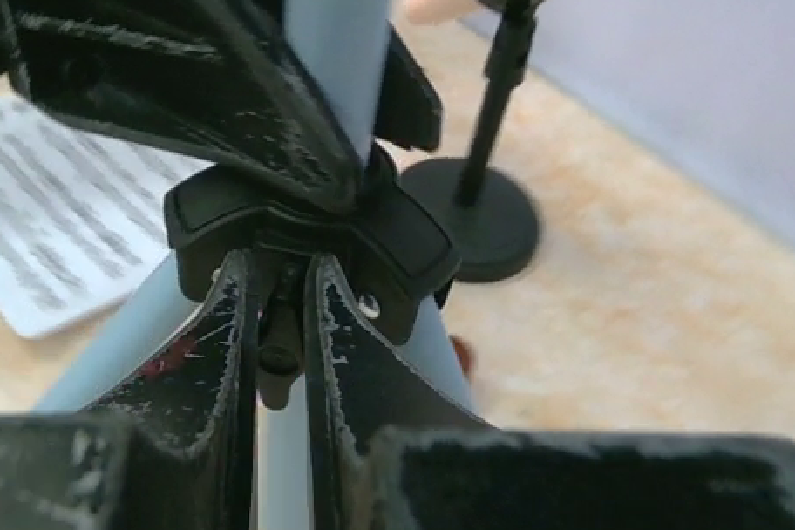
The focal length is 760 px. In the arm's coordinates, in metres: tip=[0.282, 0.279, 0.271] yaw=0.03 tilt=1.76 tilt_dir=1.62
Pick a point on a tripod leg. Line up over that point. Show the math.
Tripod leg: at (147, 321)
Where the gripper would land: below the image
Gap right in the image ≈ -0.029 m
Gap up in the image ≈ 0.006 m
Image right, in the arm's axes = (cos(yaw), sin(yaw)) = (cos(0.03), sin(0.03)) = (1.000, 0.030)
Image up, in the arm's axes = (-sin(yaw), cos(yaw)) = (-0.030, 1.000)
Move = gap right * image right + gap up * image up = -0.029 * (1.000, 0.030) + 0.006 * (-0.030, 1.000) = (-0.029, 0.005) m
New position = tip + move = (0.282, 0.279) + (-0.029, 0.005) = (0.253, 0.284) m
Length of the move = sqrt((-0.029)^2 + 0.005^2) = 0.029 m
Lined up before the move (within 0.02 m)? 0.029 >= 0.02, so no
